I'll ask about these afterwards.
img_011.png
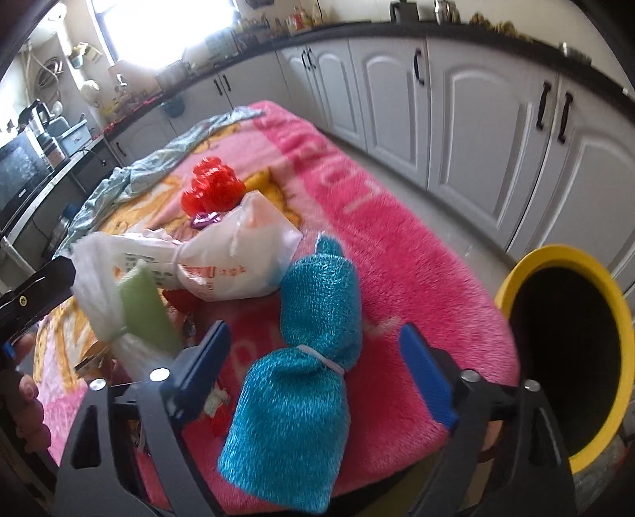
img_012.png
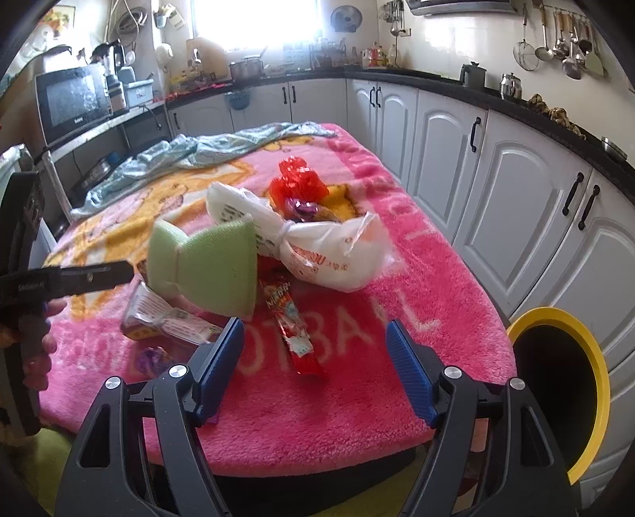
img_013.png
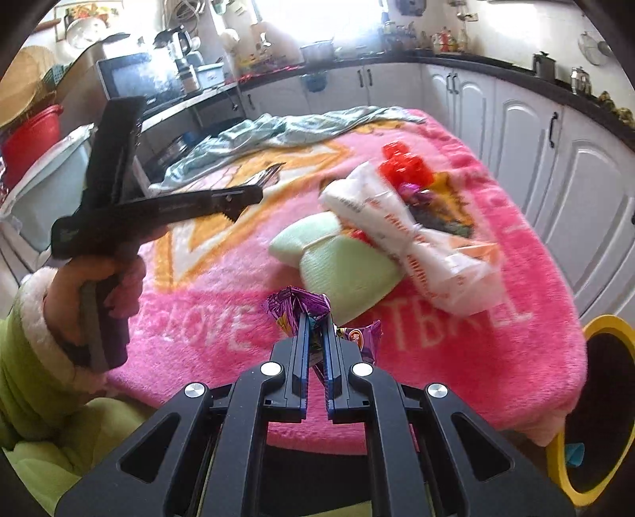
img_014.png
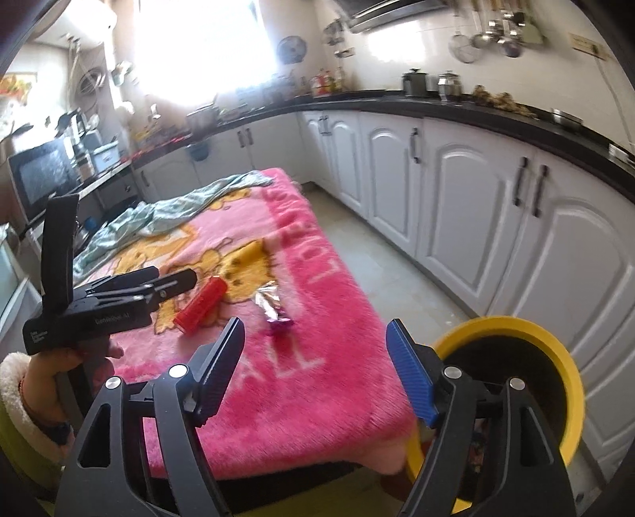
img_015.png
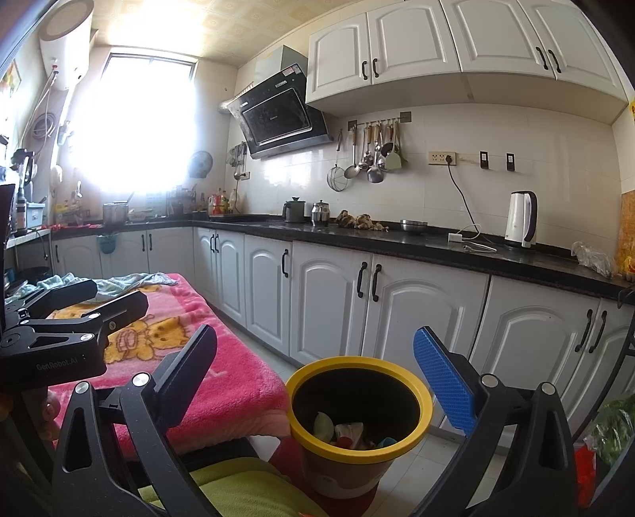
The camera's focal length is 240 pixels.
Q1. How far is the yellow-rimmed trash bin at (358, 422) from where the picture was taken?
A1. ~48.8 cm

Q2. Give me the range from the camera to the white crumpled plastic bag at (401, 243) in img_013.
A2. ~19.7 cm

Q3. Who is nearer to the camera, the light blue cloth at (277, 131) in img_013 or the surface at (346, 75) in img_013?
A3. the light blue cloth at (277, 131) in img_013

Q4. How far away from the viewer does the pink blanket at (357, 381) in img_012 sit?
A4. ~16.5 cm

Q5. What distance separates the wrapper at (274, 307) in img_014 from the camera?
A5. ~28.8 cm

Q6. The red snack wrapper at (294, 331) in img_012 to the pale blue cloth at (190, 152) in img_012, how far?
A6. ~59.0 cm

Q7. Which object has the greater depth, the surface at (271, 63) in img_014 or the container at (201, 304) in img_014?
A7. the surface at (271, 63) in img_014

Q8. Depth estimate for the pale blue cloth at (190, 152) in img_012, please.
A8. ~54.1 cm

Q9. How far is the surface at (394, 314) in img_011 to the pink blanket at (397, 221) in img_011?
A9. ~8.7 cm

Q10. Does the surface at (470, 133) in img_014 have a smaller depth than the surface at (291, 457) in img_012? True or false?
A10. false

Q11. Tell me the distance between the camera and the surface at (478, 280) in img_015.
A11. ~57.0 cm

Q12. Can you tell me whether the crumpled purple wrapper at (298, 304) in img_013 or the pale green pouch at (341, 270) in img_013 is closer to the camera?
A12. the crumpled purple wrapper

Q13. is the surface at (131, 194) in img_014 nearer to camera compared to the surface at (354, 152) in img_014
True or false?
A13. false

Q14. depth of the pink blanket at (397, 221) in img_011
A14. ~20.7 cm

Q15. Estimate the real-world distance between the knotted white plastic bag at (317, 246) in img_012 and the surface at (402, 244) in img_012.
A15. ~13.2 cm

